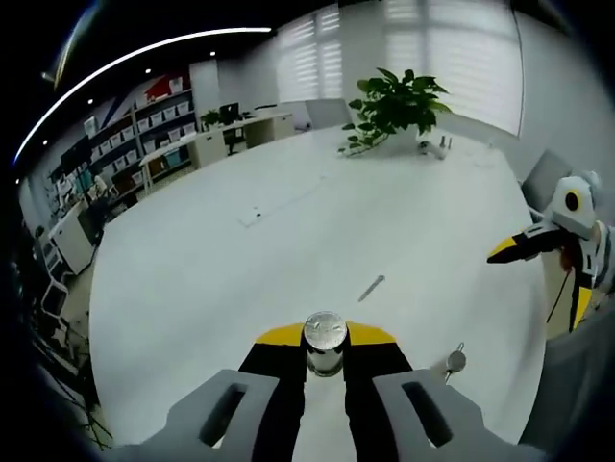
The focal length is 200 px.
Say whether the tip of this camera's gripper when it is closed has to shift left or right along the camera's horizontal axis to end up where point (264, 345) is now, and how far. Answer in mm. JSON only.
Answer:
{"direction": "left", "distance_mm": 30}

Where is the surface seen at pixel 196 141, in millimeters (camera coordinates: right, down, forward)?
(-1562, -1172, 2004)

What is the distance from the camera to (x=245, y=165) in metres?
0.70

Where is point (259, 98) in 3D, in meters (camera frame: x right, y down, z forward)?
(-1.334, -2.979, 3.561)

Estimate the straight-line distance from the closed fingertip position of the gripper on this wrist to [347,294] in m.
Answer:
0.14

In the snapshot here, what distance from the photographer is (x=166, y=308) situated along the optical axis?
9.14 inches

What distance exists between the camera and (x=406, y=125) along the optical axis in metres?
0.62

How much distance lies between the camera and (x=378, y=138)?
0.69 m

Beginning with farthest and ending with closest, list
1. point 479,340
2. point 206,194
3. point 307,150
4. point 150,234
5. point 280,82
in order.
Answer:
point 280,82, point 307,150, point 206,194, point 150,234, point 479,340

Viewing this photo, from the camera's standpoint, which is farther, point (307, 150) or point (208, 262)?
point (307, 150)

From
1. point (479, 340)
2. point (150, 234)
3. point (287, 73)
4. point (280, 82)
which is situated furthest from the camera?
point (280, 82)

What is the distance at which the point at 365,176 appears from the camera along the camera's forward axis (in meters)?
0.54

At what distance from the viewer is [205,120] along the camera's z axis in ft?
7.48

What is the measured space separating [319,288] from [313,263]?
0.05 metres

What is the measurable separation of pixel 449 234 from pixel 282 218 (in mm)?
326

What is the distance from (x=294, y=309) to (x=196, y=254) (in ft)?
0.73

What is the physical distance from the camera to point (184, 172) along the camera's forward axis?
3316mm

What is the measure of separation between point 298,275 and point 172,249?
283mm

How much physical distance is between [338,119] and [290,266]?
132.0 centimetres

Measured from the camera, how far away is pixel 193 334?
0.20 meters

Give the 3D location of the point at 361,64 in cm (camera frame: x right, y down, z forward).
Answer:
(54.0, -228.0, 195.3)

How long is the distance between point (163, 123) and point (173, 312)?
492.5cm

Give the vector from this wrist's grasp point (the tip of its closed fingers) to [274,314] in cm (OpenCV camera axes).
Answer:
(-6.2, 3.9, 12.0)

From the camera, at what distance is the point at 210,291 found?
0.862 ft

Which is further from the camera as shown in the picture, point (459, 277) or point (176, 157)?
point (176, 157)

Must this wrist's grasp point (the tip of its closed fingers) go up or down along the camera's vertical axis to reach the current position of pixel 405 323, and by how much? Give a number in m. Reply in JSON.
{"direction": "down", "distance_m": 0.047}

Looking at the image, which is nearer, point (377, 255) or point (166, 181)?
point (377, 255)
